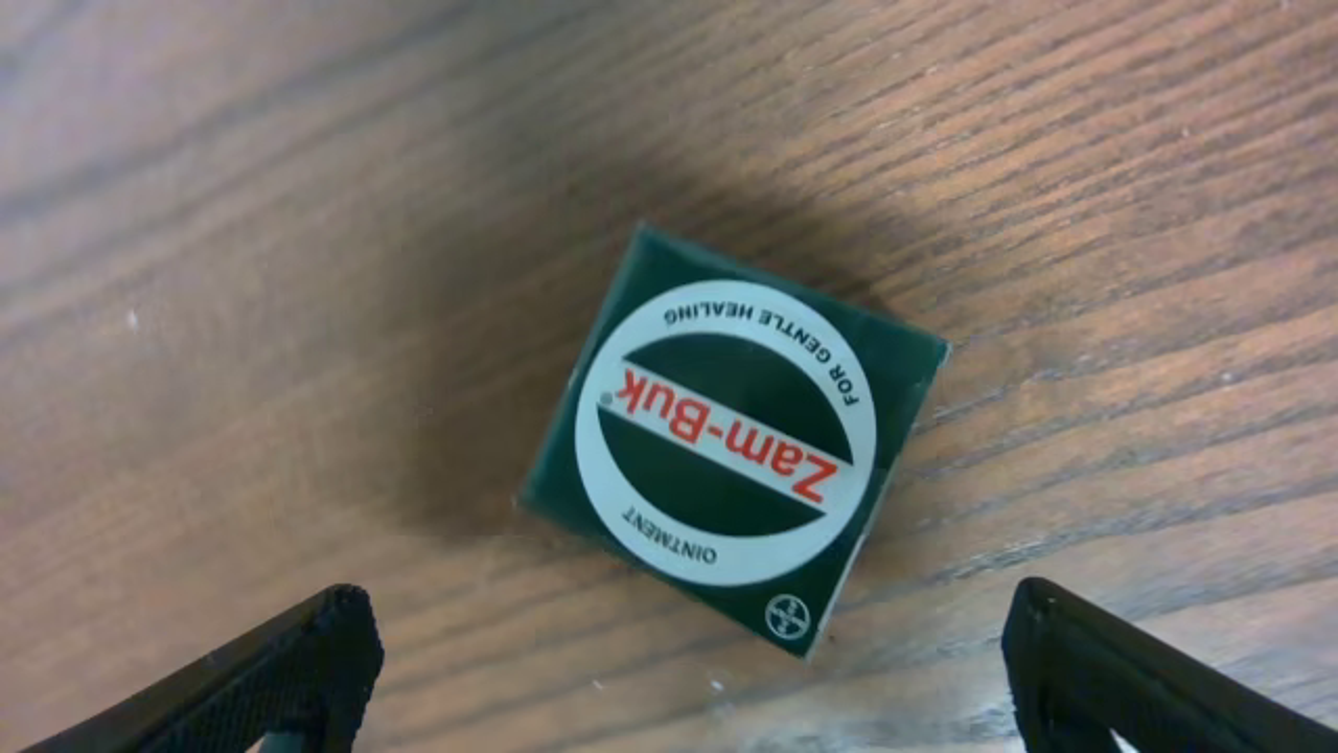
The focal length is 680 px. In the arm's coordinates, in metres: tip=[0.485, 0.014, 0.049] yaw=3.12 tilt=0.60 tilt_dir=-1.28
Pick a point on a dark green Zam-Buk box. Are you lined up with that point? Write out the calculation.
Dark green Zam-Buk box: pixel (745, 396)
Going straight down, the gripper lands at: (703, 580)
Error right in the picture ≈ 0.008 m
Error up in the picture ≈ 0.034 m
Picture right, in the arm's axes = (cos(yaw), sin(yaw)) = (cos(3.12), sin(3.12)) = (-1.000, 0.022)
Picture up, in the arm's axes = (-sin(yaw), cos(yaw)) = (-0.022, -1.000)
Move = error right * picture right + error up * picture up = 0.008 * (-1.000, 0.022) + 0.034 * (-0.022, -1.000) = (-0.009, -0.034) m
New position = tip + move = (0.485, 0.014) + (-0.009, -0.034) = (0.476, -0.020) m
Distance to move = sqrt((-0.009)^2 + (-0.034)^2) = 0.035 m
Lined up (within 0.02 m)? 0.035 >= 0.02, so no
